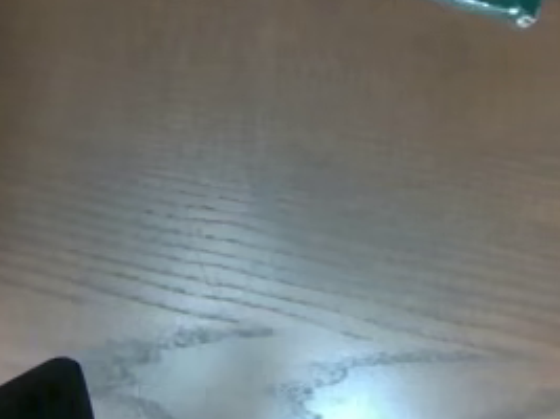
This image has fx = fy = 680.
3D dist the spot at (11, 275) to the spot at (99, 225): 4.7 centimeters
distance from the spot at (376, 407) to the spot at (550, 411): 9.2 centimeters
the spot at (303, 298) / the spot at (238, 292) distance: 3.1 centimeters
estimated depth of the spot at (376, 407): 34.9 centimeters
